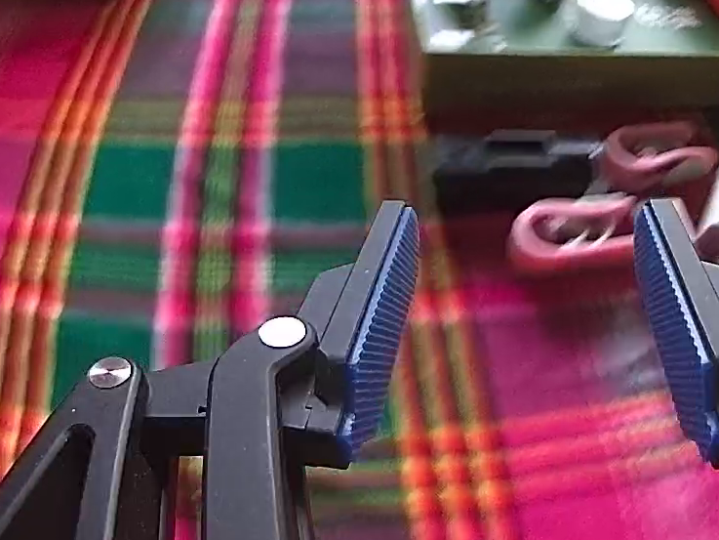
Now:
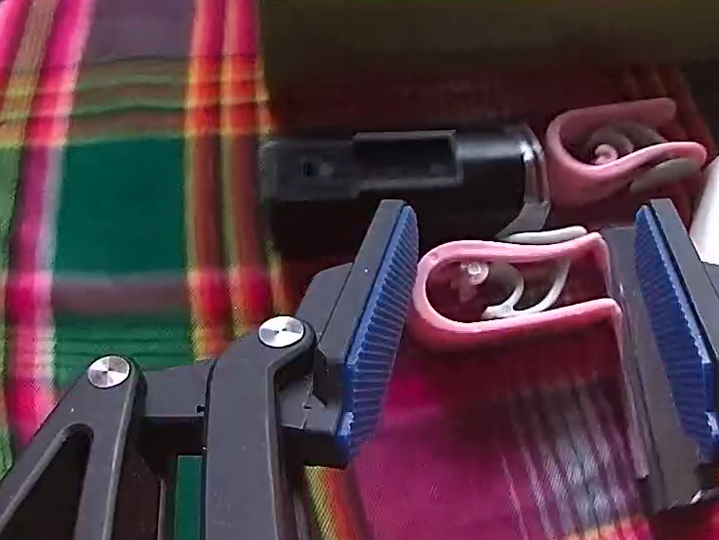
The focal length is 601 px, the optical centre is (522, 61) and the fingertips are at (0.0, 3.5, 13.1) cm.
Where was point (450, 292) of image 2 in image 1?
[541, 232]
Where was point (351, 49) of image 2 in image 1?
[479, 88]
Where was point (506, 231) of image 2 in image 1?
[583, 194]
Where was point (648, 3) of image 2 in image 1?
[678, 61]
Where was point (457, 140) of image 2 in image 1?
[549, 142]
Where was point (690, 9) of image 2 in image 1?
[708, 66]
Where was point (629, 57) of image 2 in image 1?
[664, 101]
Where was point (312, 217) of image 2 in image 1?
[461, 183]
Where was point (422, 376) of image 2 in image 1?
[522, 287]
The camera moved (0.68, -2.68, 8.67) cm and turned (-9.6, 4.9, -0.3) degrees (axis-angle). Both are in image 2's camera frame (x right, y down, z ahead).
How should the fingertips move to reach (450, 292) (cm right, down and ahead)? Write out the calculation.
Match in image 1: (541, 232)
Lens distortion: small
Without the rotation = (541, 232) rotated by (9.6, -4.9, 0.3) degrees = (489, 127)
Shift in y = 127 − 292 = -165 px
Pixels from centre = 127 − 61 = 66 px
Depth = (focal length × move down − pixels from centre × move ahead) / shift = (601 × (-2.68) − 66 × 8.67) / (-165) = (-1610.68 − 572.22) / (-165) = -2182.9 / (-165) = 13.2 cm
Right of the camera ≈ -1.7 cm
Down from the camera ≈ 5.4 cm
Offset = (right, down, depth) − fingertips = (-1.7, 5.4, 13.2) − (0.0, 3.5, 13.1) = (-1.7, 1.9, 0.1) cm
Would closing now pinch that exact spot? no
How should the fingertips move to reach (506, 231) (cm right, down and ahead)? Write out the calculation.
Match in image 1: (583, 194)
Lens distortion: small
Without the rotation = (583, 194) rotated by (9.6, -4.9, 0.3) degrees = (530, 91)
Shift in y = 91 − 231 = -140 px
Pixels from centre = 91 − 61 = 30 px
Depth = (focal length × move down − pixels from centre × move ahead) / shift = (601 × (-2.68) − 30 × 8.67) / (-140) = (-1610.68 − 260.1) / (-140) = -1870.78 / (-140) = 13.4 cm
Right of the camera = (x − centre x) × depth / focal length = (506 − 522) × 13.4 / 601 = -0.4 cm
Down from the camera = (y − centre y) × depth / focal length = (231 − 61) × 13.4 / 601 = 3.8 cm
Offset = (right, down, depth) − fingertips = (-0.4, 3.8, 13.4) − (0.0, 3.5, 13.1) = (-0.4, 0.3, 0.3) cm
Would closing now pinch that exact spot? yes
